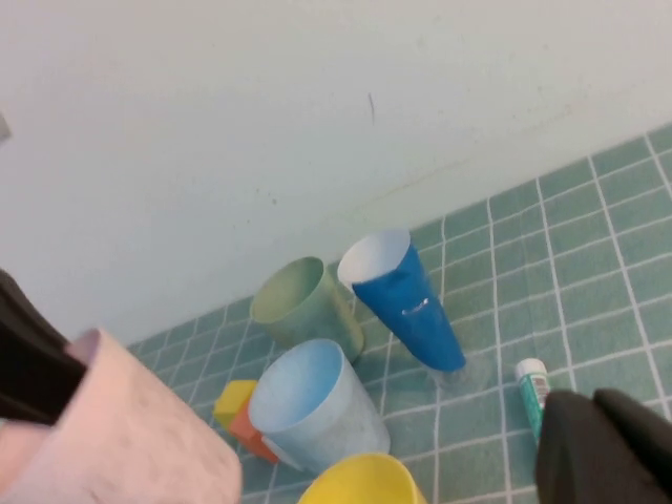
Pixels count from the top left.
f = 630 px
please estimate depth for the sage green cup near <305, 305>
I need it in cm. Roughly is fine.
52

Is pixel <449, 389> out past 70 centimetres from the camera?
No.

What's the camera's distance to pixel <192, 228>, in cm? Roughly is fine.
75

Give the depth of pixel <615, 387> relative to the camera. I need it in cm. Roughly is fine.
40

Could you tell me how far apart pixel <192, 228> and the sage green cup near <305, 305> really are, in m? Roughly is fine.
0.29

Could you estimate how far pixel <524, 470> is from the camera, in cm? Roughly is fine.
39

